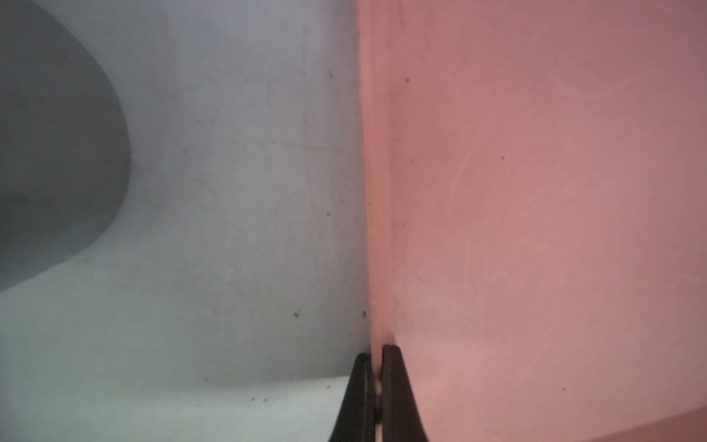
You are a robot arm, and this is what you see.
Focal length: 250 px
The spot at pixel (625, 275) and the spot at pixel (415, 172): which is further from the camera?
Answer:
the spot at pixel (625, 275)
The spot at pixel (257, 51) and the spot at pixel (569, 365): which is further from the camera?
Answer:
the spot at pixel (569, 365)
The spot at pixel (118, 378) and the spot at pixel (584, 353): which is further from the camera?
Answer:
the spot at pixel (584, 353)
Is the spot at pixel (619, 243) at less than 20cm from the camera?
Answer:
yes
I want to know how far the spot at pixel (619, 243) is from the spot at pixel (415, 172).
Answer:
8.8cm
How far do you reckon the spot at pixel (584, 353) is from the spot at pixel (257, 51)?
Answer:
16.4cm
